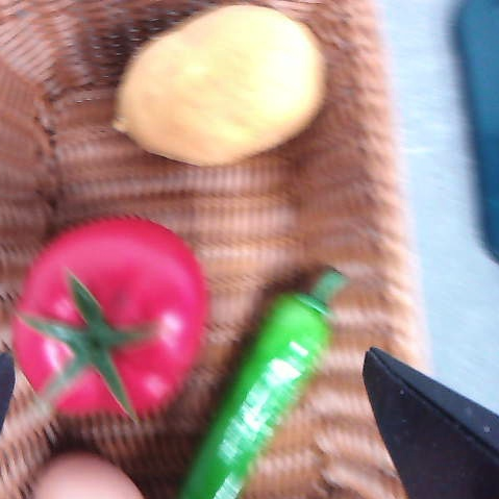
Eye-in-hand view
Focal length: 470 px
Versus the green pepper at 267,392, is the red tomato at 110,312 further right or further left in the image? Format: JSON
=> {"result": "left"}
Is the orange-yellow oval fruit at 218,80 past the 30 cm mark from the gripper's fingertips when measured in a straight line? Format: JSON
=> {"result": false}
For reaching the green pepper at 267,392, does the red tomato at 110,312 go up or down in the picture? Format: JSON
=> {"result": "down"}
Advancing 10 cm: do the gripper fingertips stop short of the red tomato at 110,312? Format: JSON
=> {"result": false}
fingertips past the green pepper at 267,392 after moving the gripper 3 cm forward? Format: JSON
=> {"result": false}
